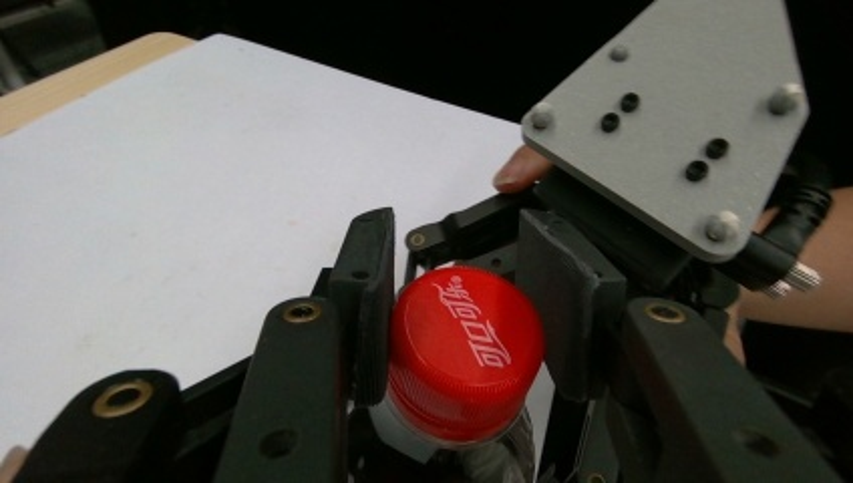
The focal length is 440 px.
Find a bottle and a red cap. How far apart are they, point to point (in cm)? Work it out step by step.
Bottle: at (445, 431), depth ≈ 8.4 cm
Red cap: at (465, 329), depth ≈ 9.1 cm
Difference in the image plane ≈ 1.9 cm
Depth difference = 9.1 − 8.4 = 0.7 cm
Straight-line distance = √(difference in the image plane² + depth difference²) = √(1.9² + 0.7²) = 2.0 cm
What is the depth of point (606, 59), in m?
0.105
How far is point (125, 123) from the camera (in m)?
0.409
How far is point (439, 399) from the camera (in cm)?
8.4
